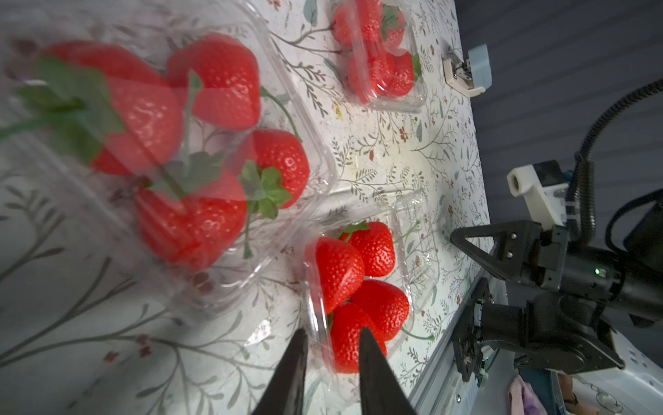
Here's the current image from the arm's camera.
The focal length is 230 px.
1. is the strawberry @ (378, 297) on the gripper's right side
yep
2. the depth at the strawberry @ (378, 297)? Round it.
approximately 16 cm
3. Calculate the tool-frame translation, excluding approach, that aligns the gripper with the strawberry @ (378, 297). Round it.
right by 3 cm, down by 4 cm
